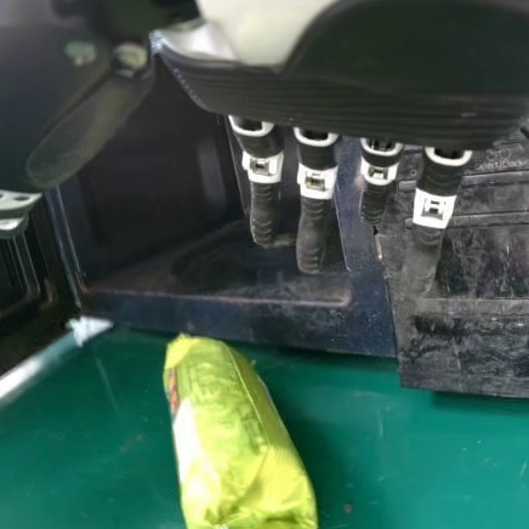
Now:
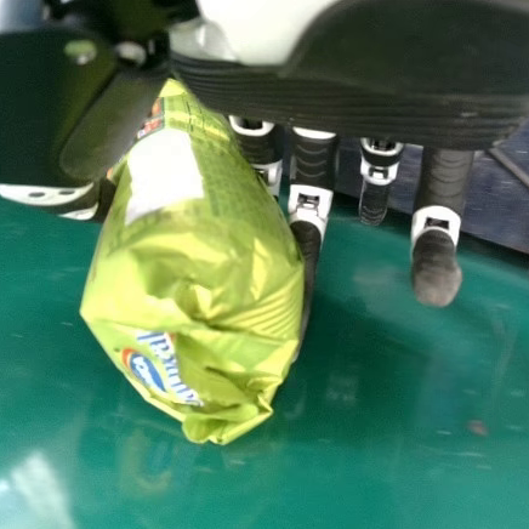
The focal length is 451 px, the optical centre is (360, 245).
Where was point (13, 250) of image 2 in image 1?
[55, 450]
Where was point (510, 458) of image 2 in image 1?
[368, 524]
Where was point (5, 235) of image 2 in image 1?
[45, 440]
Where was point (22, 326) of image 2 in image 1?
[79, 504]
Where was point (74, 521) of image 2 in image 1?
out of view
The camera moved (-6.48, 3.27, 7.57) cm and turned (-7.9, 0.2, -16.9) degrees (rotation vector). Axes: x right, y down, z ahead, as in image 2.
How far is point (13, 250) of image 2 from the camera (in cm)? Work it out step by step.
Match in image 1: (55, 450)
Lens distortion: too large to triangulate
Estimated depth ≈ 16.1 cm
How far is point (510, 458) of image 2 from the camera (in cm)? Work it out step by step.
Match in image 1: (368, 524)
Lens distortion: too large to triangulate
Estimated depth ≈ 10.3 cm
